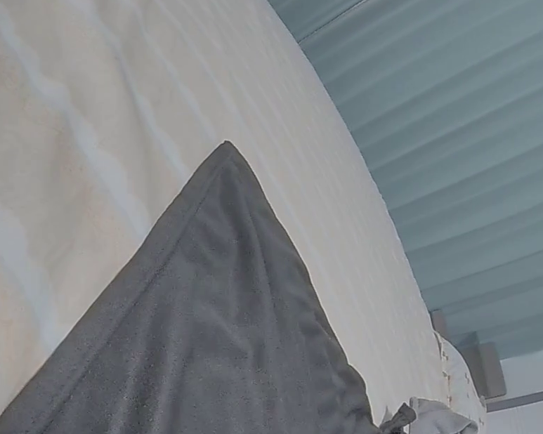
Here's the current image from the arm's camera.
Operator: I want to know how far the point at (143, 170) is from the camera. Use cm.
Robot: Maybe 20.4 centimeters.
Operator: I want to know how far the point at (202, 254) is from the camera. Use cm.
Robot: Maybe 21.8 centimeters.
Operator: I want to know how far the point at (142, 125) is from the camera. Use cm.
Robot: Maybe 22.6 centimeters.
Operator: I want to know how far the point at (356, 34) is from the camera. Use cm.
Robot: Maybe 148.4 centimeters.
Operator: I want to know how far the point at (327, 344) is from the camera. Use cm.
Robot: Maybe 32.8 centimeters.
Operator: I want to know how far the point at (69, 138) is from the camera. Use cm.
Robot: Maybe 16.2 centimeters.
